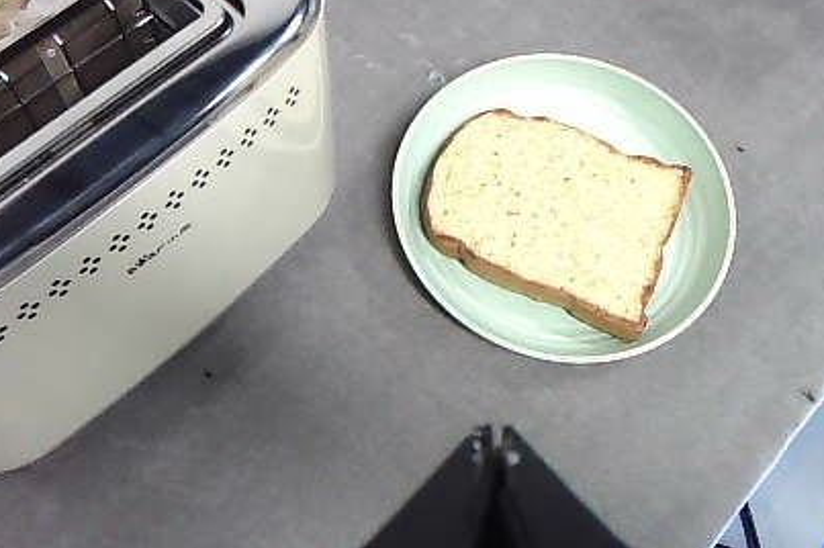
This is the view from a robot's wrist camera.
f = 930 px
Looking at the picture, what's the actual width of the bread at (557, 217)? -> Roughly 13.8 centimeters.
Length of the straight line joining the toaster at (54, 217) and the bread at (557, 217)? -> Somewhere around 27.2 centimeters.
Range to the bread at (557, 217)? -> Roughly 52.1 centimeters from the viewpoint.
